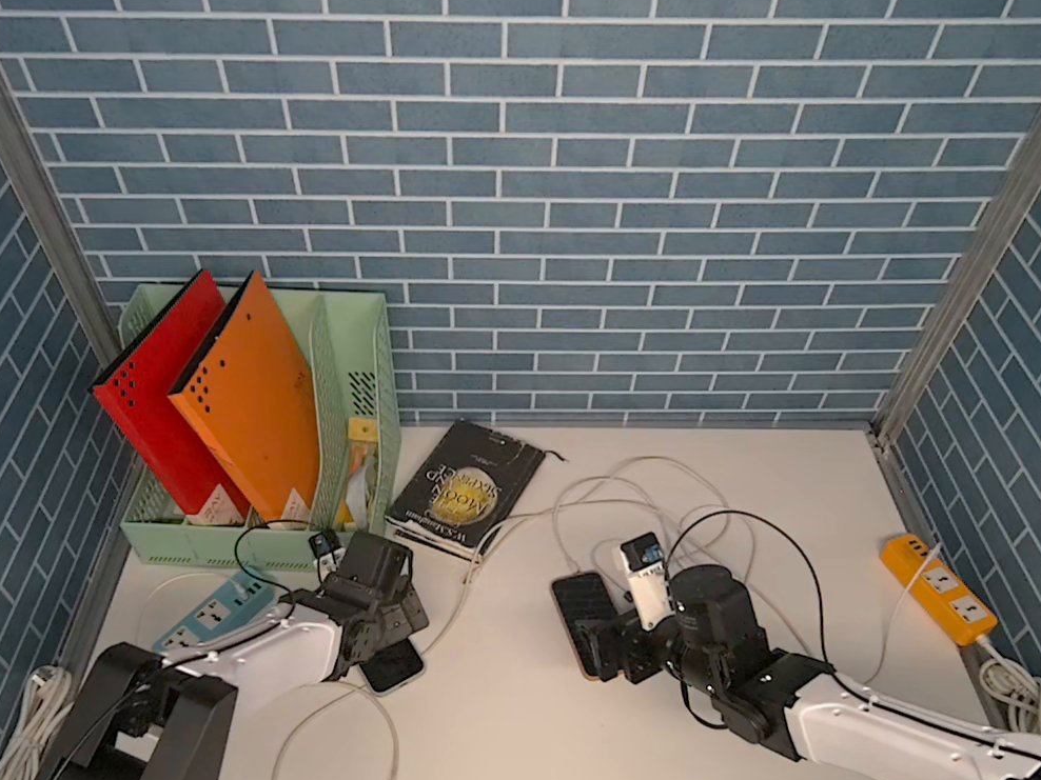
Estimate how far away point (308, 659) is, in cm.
63.8
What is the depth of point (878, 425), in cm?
127.1
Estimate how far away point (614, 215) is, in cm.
99.1
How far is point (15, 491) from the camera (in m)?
0.928
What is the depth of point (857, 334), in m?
1.144
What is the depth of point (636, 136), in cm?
91.3
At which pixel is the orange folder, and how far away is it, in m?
(236, 396), 0.866 m
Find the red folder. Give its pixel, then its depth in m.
(132, 393), 0.876 m
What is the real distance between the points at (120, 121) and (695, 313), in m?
0.773
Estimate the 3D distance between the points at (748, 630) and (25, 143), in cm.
96.1
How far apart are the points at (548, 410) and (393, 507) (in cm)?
31.7
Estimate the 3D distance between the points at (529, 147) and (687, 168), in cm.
19.5
